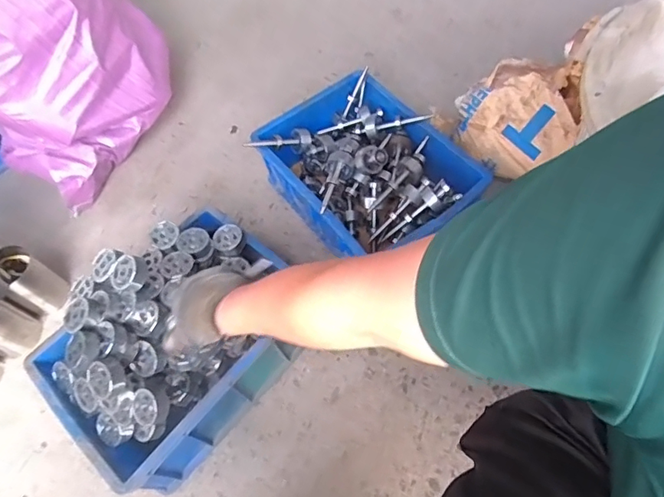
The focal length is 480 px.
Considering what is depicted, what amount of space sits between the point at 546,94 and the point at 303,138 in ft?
1.538

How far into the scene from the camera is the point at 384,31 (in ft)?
4.219

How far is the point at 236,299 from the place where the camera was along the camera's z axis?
0.578 metres

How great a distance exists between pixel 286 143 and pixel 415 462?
63.2 centimetres

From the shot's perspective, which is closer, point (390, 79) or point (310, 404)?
point (310, 404)

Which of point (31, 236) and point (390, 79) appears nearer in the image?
point (31, 236)

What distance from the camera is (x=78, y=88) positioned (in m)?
0.961

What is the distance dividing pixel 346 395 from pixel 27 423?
573 mm

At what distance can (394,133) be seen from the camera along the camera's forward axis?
96.8 centimetres

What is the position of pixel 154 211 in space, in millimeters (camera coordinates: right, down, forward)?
(-397, -83, 1096)

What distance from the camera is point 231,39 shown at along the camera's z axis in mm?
1408

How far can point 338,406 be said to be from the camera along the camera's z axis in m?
0.837

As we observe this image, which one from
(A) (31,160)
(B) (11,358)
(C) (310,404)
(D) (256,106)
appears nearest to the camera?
(C) (310,404)

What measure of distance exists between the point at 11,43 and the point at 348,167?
62.7 centimetres

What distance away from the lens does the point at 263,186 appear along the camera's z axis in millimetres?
1094

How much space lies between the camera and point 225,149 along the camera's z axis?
116.8 cm

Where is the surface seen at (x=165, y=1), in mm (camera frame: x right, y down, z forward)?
(-541, -807, 1589)

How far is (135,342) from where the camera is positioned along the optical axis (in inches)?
27.44

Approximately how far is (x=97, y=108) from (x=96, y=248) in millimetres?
292

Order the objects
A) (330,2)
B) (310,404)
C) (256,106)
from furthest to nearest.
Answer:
(330,2) > (256,106) > (310,404)

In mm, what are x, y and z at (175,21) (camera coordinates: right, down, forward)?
(-484, -710, 1518)

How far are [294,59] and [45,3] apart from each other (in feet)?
1.872

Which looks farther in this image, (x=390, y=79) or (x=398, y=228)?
(x=390, y=79)
